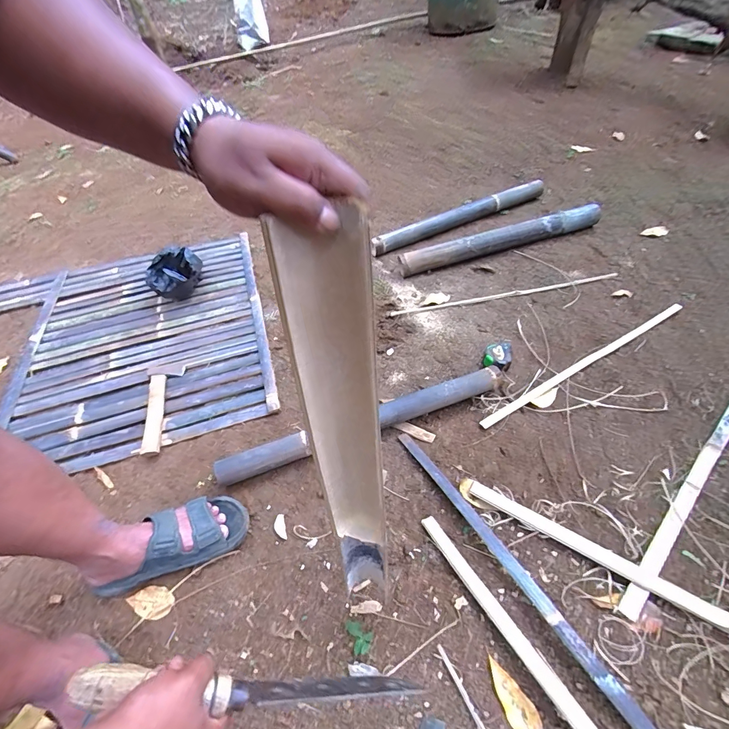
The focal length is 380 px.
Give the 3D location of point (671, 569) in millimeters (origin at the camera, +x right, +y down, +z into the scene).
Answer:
(519, 346, 649)

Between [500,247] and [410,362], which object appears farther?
[500,247]

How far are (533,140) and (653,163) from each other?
1.705 ft

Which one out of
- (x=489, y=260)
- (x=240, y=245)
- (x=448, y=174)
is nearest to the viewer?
(x=489, y=260)

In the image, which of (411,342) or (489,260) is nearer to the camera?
(411,342)

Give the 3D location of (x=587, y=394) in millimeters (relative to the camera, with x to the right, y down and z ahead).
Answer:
(514, 69, 886)

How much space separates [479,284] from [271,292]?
67.5cm

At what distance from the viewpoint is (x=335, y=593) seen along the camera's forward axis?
67.0 centimetres

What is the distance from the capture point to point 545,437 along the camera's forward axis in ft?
2.71

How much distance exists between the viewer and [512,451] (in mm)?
807

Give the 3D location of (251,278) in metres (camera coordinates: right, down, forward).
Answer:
(-0.380, -0.292, 1.298)

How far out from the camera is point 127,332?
3.864ft

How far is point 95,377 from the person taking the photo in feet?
3.49

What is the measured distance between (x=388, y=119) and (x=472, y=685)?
2576 mm

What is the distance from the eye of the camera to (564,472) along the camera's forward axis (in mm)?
774

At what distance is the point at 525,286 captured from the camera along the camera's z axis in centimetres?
116.4

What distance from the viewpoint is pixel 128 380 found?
3.433 ft

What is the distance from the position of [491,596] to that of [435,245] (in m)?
0.99

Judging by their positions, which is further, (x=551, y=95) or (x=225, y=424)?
(x=551, y=95)

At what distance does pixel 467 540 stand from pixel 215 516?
48.4cm

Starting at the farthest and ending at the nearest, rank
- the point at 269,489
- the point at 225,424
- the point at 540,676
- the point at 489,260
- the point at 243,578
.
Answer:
the point at 489,260 > the point at 225,424 > the point at 269,489 > the point at 243,578 > the point at 540,676

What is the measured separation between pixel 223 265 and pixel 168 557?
100.5 centimetres

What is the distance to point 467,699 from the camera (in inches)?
21.52
